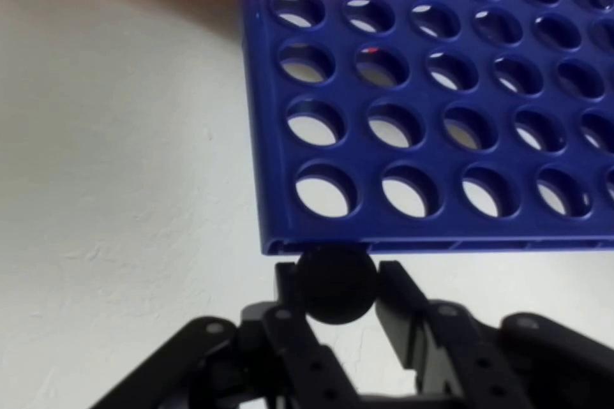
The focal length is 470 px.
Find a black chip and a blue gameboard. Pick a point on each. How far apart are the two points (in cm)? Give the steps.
Black chip: at (337, 293), depth ≈ 15.8 cm
Blue gameboard: at (433, 131), depth ≈ 18.9 cm
Difference across the image ≈ 7.6 cm
Depth difference = 18.9 - 15.8 = 3.1 cm
Straight-line distance = sqrt(difference across the image^2 + depth difference^2) = sqrt(7.6^2 + 3.1^2) = 8.2 cm
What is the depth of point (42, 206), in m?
0.266
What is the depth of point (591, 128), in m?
0.217
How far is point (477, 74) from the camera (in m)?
0.205
